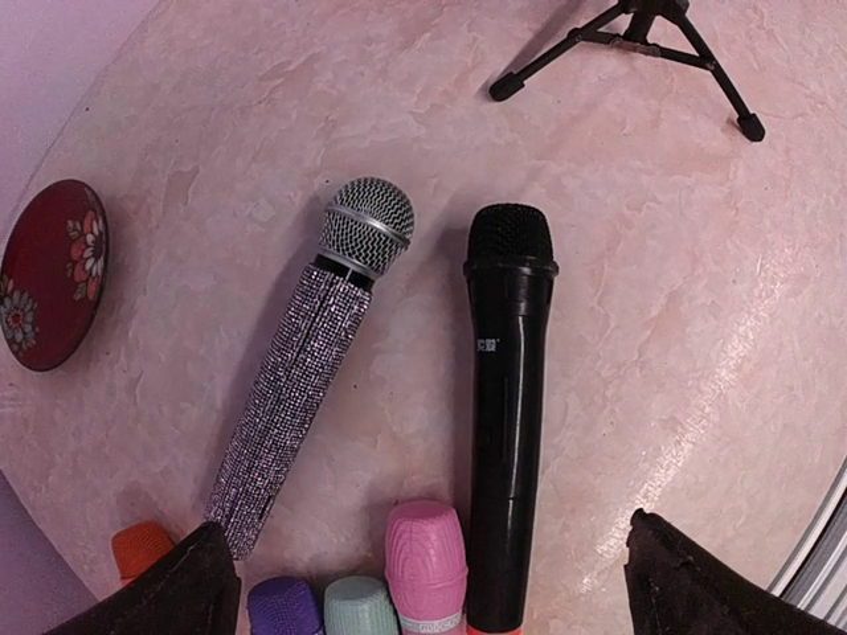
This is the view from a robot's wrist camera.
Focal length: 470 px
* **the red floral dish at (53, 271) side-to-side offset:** 0.311 meters left
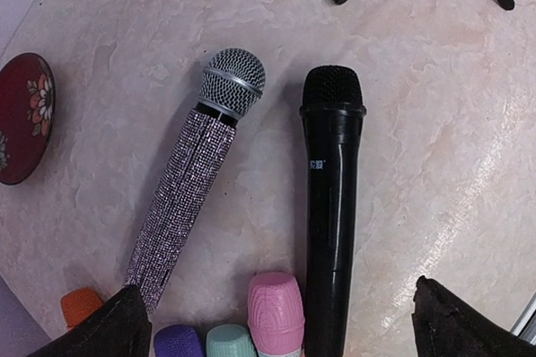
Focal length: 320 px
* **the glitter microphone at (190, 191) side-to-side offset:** 0.065 meters left
